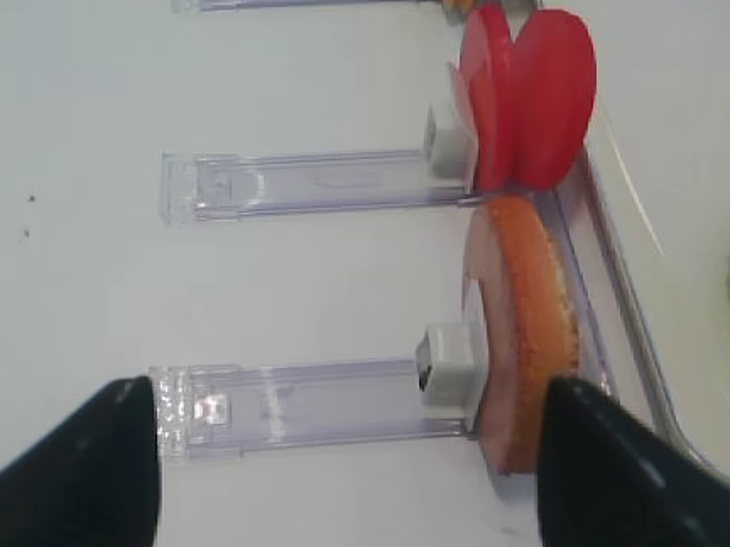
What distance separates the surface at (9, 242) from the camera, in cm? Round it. It's roughly 37 cm from the lens.
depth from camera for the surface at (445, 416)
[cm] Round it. The camera is 33 cm from the surface at (445, 416).
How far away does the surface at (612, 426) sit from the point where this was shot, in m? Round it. Around 0.10 m.
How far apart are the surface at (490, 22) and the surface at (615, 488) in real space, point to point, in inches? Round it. Looks like 11 in.
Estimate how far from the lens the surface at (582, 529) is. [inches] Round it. It's 4 in away.
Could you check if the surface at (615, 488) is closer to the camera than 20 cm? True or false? true
